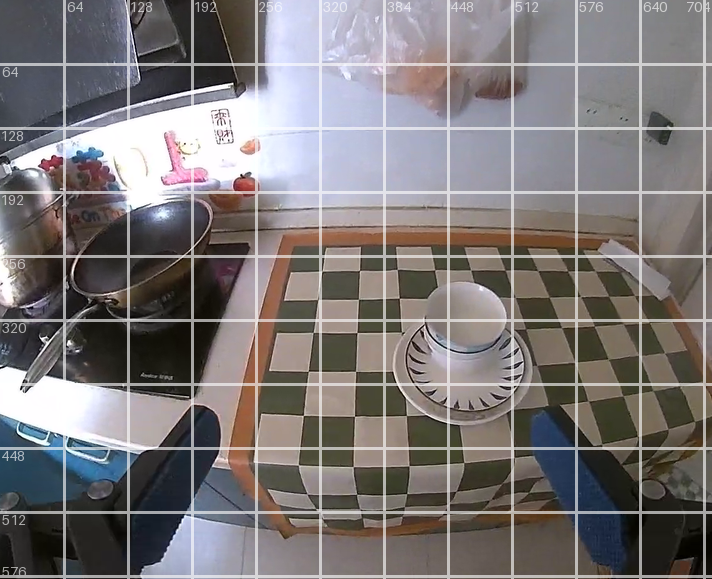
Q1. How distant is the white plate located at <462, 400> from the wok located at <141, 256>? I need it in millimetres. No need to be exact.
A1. 666 mm

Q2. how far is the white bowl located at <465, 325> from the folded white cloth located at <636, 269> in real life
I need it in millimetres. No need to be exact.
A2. 528 mm

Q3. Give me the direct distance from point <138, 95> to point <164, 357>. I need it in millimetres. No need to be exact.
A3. 478 mm

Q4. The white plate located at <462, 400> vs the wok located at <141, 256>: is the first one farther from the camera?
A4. nope

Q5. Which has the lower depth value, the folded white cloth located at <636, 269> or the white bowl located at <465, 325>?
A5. the white bowl

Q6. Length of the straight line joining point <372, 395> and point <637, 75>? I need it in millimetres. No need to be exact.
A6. 818 mm

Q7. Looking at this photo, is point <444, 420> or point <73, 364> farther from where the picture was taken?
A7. point <73, 364>

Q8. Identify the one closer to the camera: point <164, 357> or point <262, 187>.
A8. point <164, 357>

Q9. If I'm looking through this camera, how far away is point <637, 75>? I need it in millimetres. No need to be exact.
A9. 544 mm

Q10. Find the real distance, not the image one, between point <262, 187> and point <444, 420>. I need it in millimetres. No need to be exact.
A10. 610 mm

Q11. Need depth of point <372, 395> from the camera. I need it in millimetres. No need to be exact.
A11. 546 mm

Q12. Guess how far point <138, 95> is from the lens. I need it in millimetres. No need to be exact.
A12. 561 mm

